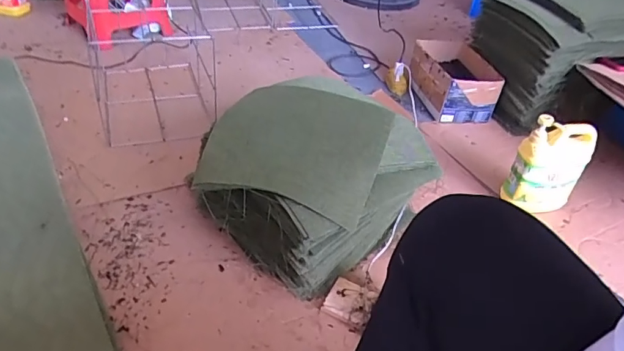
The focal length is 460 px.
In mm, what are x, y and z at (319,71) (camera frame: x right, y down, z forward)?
(26, -348, 1554)

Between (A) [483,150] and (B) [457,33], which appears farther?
(B) [457,33]

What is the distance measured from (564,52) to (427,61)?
1.206ft

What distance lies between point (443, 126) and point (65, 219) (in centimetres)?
99.5

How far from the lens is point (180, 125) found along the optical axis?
1.240 m

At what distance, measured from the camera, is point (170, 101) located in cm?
130.5

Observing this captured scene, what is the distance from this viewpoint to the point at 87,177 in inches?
41.32

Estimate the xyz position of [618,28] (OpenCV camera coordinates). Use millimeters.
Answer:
(809, -389, 1226)

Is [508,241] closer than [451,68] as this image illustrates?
Yes

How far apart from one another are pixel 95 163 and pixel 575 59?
123.5 centimetres

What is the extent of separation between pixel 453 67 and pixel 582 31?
40.4cm

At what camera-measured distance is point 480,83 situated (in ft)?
4.204

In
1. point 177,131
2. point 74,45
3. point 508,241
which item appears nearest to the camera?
point 508,241

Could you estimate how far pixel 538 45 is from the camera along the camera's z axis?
47.22 inches

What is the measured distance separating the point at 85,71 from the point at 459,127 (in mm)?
1111

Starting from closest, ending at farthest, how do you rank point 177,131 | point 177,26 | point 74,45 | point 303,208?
1. point 303,208
2. point 177,131
3. point 74,45
4. point 177,26

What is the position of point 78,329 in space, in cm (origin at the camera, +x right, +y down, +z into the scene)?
(-35.2, 23.1, 69.7)

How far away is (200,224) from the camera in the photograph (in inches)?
38.20

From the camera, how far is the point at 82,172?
1.063 meters

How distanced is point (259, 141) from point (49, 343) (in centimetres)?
44.3

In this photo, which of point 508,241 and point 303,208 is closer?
point 508,241

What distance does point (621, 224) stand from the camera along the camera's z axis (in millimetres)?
1079

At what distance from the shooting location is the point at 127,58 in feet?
4.711
